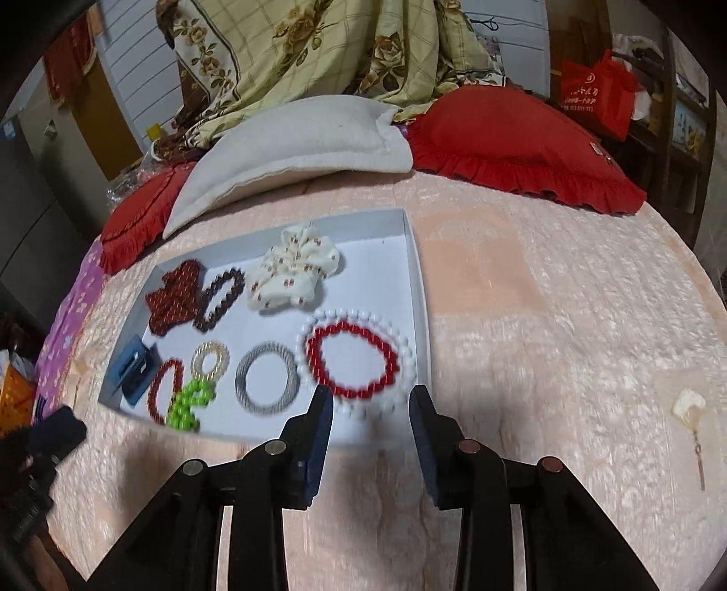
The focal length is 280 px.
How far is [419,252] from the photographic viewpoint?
0.823 ft

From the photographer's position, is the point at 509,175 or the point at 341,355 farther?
the point at 509,175

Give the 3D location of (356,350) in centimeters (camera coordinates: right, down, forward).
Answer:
(-0.7, 2.1, 20.7)

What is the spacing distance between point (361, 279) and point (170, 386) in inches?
8.41

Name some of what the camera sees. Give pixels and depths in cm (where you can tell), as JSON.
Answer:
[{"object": "tray", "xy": [420, 291], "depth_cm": 20.6}, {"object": "red bracelet", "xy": [349, 360]}]

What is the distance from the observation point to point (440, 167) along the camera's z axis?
1.075 feet

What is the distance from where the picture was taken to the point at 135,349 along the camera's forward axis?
22.7 centimetres

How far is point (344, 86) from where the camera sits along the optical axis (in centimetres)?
60.4

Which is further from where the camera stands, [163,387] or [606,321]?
[163,387]

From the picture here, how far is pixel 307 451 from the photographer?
0.079m

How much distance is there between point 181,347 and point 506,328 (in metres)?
0.303

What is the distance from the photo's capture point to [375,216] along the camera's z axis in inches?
10.14

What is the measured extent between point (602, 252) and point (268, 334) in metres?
0.349

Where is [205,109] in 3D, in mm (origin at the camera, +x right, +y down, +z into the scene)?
(-561, -746, 645)

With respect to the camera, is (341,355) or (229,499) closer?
(229,499)

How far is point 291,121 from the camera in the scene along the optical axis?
319 mm

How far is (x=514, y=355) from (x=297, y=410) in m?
0.160

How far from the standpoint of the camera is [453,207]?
281mm
